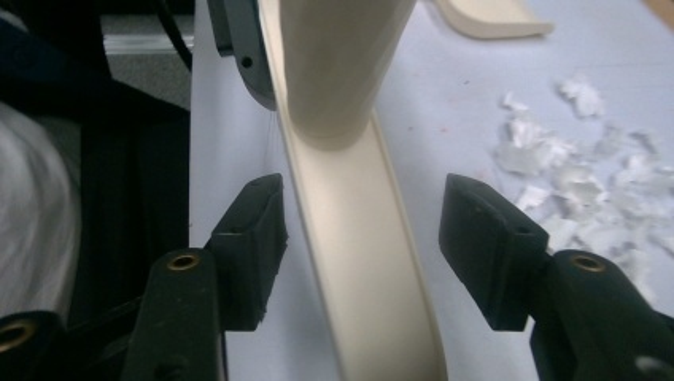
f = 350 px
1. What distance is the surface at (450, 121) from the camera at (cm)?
26.7 centimetres
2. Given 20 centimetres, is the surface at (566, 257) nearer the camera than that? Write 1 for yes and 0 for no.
1
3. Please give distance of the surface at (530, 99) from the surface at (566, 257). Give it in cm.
26.6 centimetres
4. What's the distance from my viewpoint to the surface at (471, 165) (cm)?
24.7 centimetres
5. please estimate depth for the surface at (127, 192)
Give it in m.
0.253 metres
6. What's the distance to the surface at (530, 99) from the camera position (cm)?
29.1 centimetres
